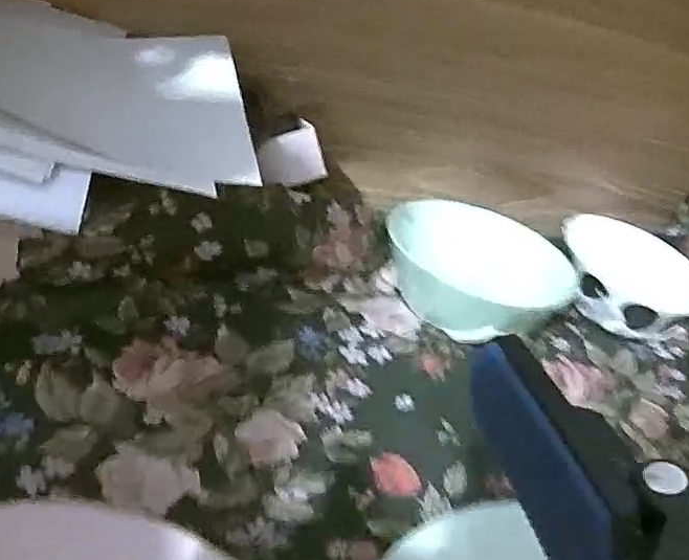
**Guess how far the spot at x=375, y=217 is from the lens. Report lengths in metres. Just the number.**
0.460

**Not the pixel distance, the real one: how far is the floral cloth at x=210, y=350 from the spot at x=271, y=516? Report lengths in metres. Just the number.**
0.110

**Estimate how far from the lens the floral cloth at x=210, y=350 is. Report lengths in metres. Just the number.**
0.364

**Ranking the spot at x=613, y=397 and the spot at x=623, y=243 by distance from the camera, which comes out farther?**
spot at x=623, y=243

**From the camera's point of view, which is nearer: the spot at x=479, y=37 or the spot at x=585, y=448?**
spot at x=585, y=448

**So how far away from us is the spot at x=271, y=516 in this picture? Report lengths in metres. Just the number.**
0.296

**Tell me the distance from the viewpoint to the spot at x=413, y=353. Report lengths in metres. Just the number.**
0.412

